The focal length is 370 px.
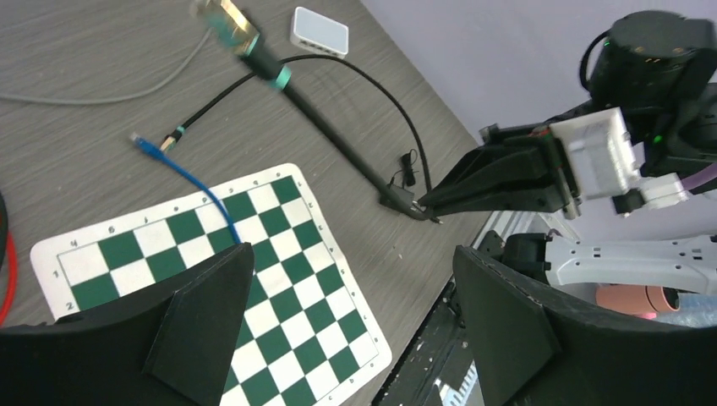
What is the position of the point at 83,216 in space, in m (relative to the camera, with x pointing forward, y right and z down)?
(0.413, -0.315, 0.014)

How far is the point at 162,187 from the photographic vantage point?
0.465 m

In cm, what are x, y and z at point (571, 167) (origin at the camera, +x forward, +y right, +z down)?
(24.7, 14.5, -2.5)

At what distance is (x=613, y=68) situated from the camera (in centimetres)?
27.3

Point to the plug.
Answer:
(224, 19)

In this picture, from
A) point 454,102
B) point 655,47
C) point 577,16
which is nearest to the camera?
point 655,47

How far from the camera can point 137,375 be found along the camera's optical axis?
0.071m

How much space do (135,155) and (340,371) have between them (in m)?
0.391

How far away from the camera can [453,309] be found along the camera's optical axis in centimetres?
62.5

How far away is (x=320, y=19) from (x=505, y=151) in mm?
496

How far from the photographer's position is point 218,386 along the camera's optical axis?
111 mm

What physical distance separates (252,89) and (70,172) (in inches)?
10.62

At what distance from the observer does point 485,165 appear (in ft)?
1.121

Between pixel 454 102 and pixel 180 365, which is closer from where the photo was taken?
pixel 180 365

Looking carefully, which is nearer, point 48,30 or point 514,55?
point 48,30

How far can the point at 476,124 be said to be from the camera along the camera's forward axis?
2.656 feet

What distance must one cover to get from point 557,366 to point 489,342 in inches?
1.46

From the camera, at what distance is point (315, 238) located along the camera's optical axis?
21.41 inches
